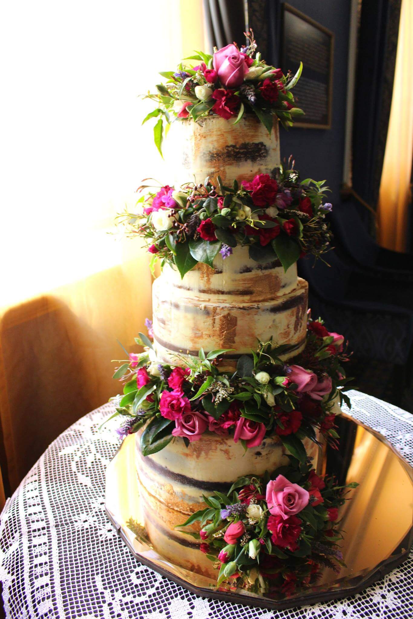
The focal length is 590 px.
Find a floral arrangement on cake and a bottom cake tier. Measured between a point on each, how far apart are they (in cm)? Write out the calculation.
Floral arrangement on cake: pixel (236, 395), depth ≈ 71.7 cm
Bottom cake tier: pixel (198, 479), depth ≈ 77.6 cm
Offset in the image plane ≈ 12.8 cm
Depth offset = 77.6 - 71.7 = 5.9 cm
Distance = sqrt(offset in the image plane^2 + depth offset^2) = sqrt(12.8^2 + 5.9^2) = 14.1 cm
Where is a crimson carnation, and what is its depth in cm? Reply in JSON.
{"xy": [285, 531], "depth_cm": 70.0}
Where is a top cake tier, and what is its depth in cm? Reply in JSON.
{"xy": [221, 150], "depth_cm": 72.8}
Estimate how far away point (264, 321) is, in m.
0.75
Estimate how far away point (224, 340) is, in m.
0.75
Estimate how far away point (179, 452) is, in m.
0.78
